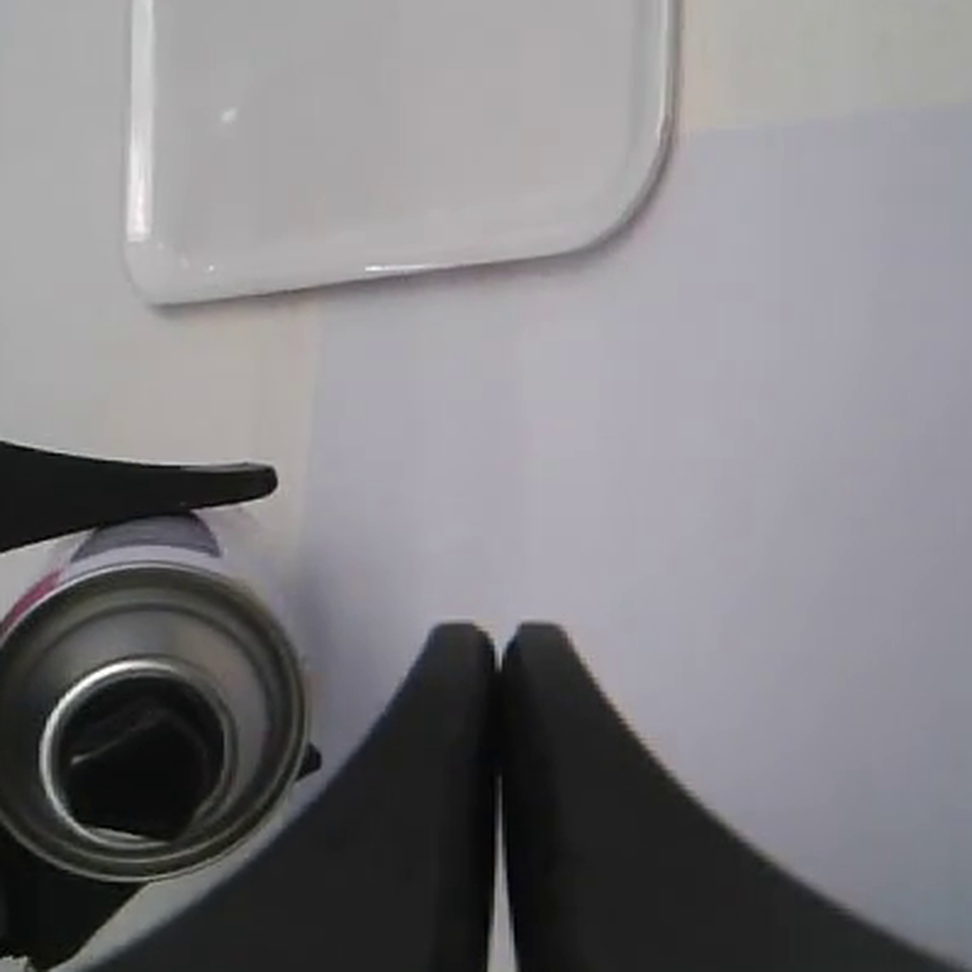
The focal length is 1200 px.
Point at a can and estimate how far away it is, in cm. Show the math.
Pixel: (137, 685)
Endpoints: (99, 531), (175, 874)
Size in pixels = sqrt((175 - 99)^2 + (874 - 531)^2) = 351 px
True size ≈ 7.4 cm
Distance = focal length * true size / size in pixels = 1200 * 7.4 / 351 = 25.3 cm
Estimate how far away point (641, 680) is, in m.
0.289
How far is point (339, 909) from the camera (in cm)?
6.8
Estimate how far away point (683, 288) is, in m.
0.285
